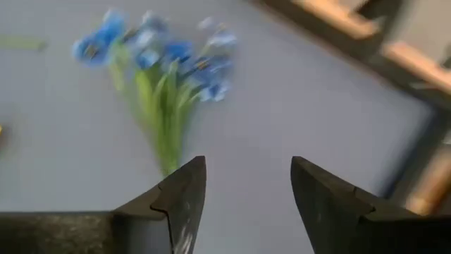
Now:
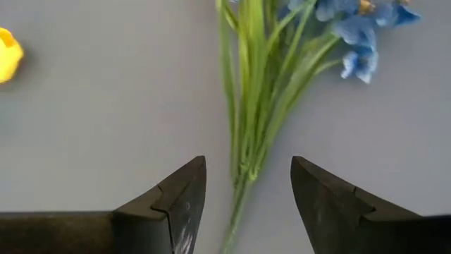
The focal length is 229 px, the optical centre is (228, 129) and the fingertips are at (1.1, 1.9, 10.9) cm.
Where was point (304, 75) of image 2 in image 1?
[182, 106]
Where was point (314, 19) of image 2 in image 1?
[178, 76]
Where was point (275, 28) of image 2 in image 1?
[157, 85]
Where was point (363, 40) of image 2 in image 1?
[208, 80]
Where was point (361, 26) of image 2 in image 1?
[203, 75]
